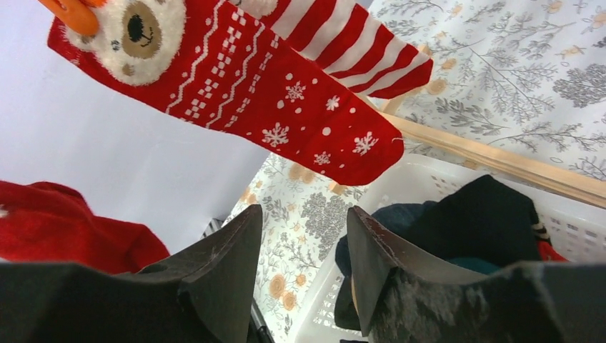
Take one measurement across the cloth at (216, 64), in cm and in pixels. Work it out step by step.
Real span ~ 22.5 cm
Edges: (97, 17), (401, 139)
Span in pixels = sqrt((401 - 97)**2 + (139 - 17)**2) = 328 px
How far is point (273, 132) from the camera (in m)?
0.235
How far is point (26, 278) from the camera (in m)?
0.033
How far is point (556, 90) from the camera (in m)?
0.346
